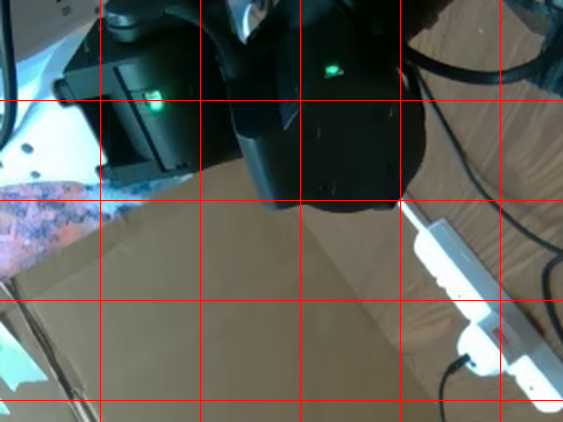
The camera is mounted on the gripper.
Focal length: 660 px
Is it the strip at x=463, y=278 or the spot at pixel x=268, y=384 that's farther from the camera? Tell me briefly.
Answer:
The spot at pixel x=268, y=384.
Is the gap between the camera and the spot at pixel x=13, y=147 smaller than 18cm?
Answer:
No.
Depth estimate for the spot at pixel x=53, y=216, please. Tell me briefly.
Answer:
Somewhere near 106.4cm.
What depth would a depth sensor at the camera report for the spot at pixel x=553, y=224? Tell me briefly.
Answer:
Maybe 48.9cm.
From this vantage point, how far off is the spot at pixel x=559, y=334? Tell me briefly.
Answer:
Roughly 55.6cm.
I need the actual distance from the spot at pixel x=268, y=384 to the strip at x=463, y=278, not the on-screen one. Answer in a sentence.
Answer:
The distance is about 44.0cm.
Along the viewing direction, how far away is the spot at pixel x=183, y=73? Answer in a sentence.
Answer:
It's 28.4cm away.
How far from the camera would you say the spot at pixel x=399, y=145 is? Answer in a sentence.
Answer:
It's roughly 25.0cm from the lens.
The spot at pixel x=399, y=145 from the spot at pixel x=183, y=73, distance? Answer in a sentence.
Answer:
The distance is about 9.9cm.
